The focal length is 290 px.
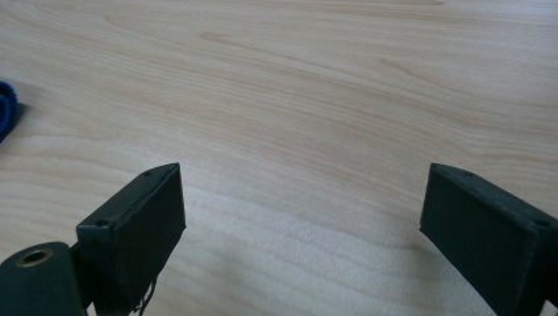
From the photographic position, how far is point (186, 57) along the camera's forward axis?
0.18 metres

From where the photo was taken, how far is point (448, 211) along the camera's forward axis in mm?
79

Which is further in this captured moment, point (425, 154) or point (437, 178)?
point (425, 154)

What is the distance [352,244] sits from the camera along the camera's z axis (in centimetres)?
11.1

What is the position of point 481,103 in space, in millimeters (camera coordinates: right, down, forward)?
(96, -26, 134)

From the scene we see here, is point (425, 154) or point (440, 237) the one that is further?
point (425, 154)

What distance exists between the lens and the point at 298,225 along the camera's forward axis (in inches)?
4.62

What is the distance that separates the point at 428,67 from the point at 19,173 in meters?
0.23

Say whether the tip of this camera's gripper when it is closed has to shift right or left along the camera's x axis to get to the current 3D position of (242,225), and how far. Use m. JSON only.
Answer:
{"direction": "left", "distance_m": 0.024}

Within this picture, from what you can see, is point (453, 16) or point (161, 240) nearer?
point (161, 240)

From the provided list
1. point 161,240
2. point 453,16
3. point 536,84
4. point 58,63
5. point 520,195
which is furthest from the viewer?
point 58,63

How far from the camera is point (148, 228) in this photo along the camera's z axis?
2.76 inches

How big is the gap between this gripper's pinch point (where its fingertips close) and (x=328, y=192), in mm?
18

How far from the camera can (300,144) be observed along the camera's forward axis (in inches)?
5.39

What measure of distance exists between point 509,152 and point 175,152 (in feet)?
0.50

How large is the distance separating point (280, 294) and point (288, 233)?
2.3cm

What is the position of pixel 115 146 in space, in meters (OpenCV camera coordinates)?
(-0.087, -0.006, 0.152)

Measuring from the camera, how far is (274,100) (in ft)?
0.50

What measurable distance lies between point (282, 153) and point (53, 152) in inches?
5.03

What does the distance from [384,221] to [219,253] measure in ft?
0.22

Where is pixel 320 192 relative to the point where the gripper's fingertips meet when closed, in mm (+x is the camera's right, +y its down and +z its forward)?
(9, 9, 11)

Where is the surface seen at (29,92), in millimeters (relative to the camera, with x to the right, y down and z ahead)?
(-163, -42, 186)

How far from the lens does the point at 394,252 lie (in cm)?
10.7

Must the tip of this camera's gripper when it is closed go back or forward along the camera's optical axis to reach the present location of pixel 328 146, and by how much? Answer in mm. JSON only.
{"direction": "forward", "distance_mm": 22}

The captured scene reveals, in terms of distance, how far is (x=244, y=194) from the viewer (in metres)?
0.13

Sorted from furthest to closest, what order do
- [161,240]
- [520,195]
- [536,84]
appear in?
[536,84], [520,195], [161,240]
